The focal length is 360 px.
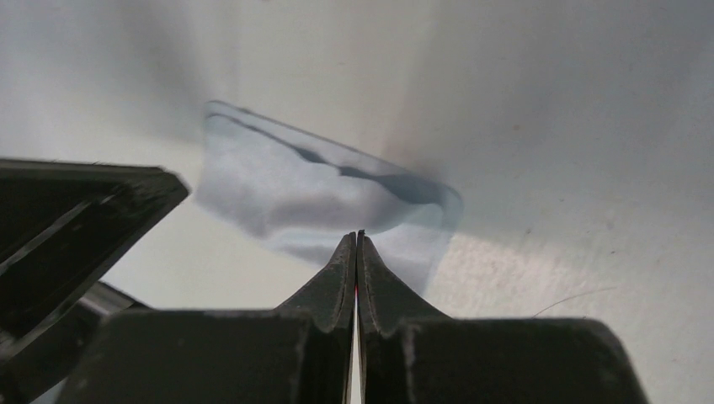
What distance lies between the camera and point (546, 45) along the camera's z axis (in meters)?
0.116

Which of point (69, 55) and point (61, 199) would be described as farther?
point (69, 55)

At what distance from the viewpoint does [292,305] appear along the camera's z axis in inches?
3.16

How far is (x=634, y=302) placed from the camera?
0.134 metres

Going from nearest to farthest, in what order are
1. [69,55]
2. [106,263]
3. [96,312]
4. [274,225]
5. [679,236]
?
[679,236] → [106,263] → [274,225] → [69,55] → [96,312]

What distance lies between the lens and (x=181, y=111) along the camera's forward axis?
19.8 centimetres

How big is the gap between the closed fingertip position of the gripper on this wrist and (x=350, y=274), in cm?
4.8

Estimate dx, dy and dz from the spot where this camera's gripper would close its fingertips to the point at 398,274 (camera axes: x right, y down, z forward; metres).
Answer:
(0.020, 0.018, 0.026)

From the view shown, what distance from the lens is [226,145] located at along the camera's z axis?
0.192 meters

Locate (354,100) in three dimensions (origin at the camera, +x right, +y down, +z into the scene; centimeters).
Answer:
(-0.2, -4.3, 15.2)

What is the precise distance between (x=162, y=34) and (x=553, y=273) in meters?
0.215

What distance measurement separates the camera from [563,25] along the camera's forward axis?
112 millimetres

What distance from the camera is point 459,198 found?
0.148m

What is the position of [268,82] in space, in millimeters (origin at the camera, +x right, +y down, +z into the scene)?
(-42, -56, 167)

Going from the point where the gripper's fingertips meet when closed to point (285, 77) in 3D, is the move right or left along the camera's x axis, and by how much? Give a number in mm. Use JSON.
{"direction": "left", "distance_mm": 32}

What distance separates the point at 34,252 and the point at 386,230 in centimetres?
13.5

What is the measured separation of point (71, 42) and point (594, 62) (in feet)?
0.895

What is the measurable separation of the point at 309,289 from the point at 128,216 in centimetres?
10.4

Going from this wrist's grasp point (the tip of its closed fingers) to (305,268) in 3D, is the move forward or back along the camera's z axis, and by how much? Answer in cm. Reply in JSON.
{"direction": "forward", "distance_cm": 5.3}

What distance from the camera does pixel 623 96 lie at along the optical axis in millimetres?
112

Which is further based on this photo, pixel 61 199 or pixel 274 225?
pixel 274 225

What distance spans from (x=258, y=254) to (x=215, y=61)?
0.353 ft

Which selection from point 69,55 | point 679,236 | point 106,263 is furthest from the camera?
point 69,55

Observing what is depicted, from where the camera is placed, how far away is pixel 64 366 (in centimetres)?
33.2

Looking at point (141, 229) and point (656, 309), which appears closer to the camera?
point (656, 309)

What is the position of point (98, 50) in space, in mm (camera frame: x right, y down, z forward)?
(-153, -88, 209)

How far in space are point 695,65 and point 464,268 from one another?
4.01 inches
